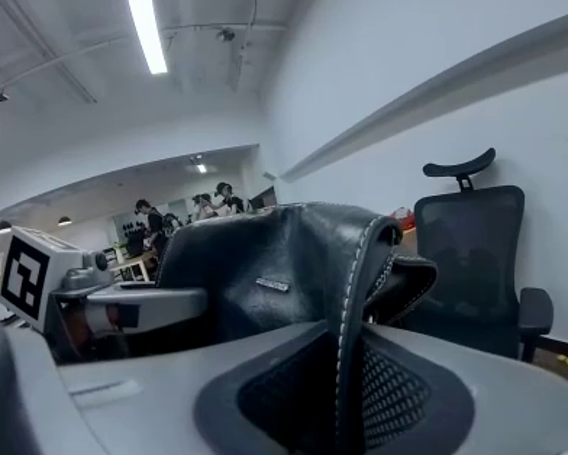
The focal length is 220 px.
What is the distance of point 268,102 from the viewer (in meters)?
3.009

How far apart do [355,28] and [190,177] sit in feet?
13.494

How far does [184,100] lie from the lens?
3.140 m

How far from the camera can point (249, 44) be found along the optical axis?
2162 millimetres

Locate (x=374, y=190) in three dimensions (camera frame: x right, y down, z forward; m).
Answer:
(0.690, -0.288, 1.574)

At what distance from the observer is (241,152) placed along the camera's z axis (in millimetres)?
4264

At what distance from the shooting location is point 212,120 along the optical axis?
325.4cm

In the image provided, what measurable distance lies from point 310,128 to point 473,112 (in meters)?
1.505

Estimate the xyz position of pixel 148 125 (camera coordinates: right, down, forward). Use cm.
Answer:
(-211.6, -148.5, 305.1)

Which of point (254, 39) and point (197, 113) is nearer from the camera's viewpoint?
point (254, 39)

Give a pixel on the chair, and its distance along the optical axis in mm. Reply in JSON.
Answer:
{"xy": [477, 265], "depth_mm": 637}

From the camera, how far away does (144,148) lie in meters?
3.069

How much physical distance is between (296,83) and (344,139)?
2.988 ft

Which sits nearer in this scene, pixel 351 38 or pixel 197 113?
pixel 351 38

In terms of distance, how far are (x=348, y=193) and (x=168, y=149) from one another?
108.44 inches

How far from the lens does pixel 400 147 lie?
1.199 metres

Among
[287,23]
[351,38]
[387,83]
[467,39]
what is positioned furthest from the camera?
[287,23]

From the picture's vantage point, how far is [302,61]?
181.9 cm
